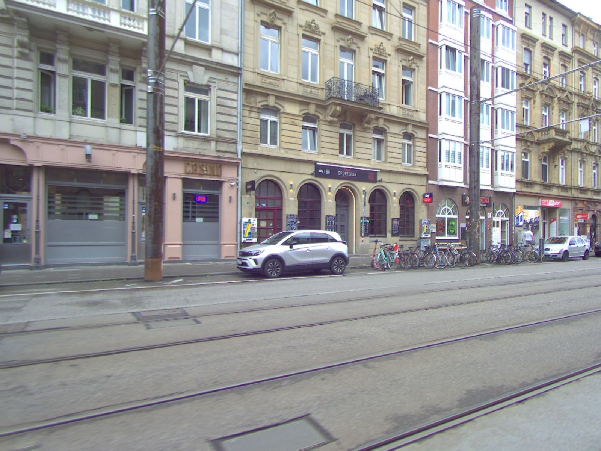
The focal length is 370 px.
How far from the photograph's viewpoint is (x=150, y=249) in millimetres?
11165

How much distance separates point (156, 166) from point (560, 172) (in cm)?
3237

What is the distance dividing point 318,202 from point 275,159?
314cm

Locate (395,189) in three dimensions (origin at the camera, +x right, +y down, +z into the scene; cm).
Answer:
(546, -194, 2104)

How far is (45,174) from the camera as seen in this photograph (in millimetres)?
13358

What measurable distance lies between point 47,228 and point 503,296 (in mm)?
14479

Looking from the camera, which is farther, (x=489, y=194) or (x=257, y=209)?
(x=489, y=194)

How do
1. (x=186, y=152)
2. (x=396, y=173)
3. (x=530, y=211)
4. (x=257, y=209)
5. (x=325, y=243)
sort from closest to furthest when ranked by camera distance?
(x=325, y=243)
(x=186, y=152)
(x=257, y=209)
(x=396, y=173)
(x=530, y=211)

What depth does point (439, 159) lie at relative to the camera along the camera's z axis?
22.4 m

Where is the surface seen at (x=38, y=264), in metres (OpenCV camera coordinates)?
(-8.46, 1.21, 12.18)

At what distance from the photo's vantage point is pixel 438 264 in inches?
565

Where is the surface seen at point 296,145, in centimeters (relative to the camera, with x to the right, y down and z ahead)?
(-16, -371, 1793)

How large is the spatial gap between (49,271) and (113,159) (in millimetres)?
4725

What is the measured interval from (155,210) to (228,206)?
521cm

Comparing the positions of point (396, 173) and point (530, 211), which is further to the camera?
point (530, 211)

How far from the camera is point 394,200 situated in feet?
68.9

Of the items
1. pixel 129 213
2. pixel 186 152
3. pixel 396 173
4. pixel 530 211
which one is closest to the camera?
pixel 129 213

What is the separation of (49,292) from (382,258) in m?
10.9

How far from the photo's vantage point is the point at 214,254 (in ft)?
52.4

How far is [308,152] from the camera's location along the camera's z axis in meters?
18.1

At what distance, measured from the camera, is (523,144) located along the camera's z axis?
2765 cm

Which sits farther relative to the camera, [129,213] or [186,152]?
[186,152]

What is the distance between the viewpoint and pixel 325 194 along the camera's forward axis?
18818 mm
